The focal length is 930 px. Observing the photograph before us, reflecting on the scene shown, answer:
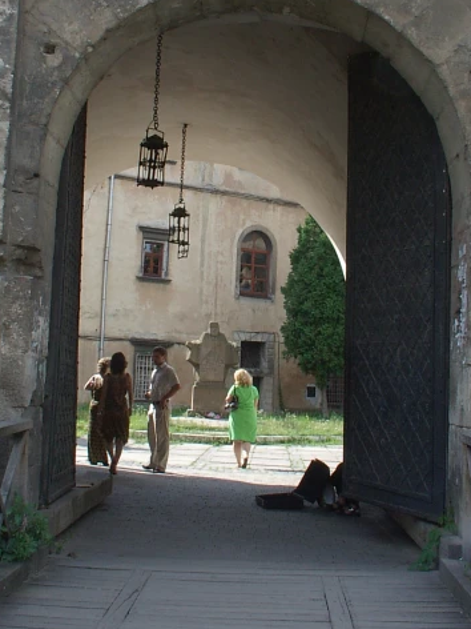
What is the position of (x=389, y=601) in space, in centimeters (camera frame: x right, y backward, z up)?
(66, -404, -122)

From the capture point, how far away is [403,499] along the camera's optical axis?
5.29m

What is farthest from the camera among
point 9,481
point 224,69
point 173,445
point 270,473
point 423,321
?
point 173,445

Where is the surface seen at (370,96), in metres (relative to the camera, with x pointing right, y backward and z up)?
(0.87, -5.92, 1.41)

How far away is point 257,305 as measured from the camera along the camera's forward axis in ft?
80.5

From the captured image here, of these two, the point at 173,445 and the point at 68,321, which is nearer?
the point at 68,321

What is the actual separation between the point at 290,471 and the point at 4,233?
20.5 ft

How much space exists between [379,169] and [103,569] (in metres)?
2.89

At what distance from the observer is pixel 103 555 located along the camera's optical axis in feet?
16.2

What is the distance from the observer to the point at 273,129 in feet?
27.0

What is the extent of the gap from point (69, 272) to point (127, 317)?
1702 cm

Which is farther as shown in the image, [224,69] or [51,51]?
[224,69]

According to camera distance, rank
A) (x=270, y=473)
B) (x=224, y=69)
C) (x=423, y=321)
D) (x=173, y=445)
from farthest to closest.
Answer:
(x=173, y=445), (x=270, y=473), (x=224, y=69), (x=423, y=321)

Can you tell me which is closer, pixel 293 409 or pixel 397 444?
pixel 397 444

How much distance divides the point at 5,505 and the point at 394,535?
2.66 meters

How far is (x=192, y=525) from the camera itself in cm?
602

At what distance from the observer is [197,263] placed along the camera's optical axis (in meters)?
23.7

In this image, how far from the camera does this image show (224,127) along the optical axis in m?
8.68

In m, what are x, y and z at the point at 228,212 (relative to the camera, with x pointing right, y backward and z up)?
(-0.19, -24.05, 2.65)

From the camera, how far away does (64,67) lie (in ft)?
15.3

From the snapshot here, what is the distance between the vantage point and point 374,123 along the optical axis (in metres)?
5.86

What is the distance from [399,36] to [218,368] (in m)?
15.3

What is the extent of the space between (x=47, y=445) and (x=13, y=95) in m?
1.82
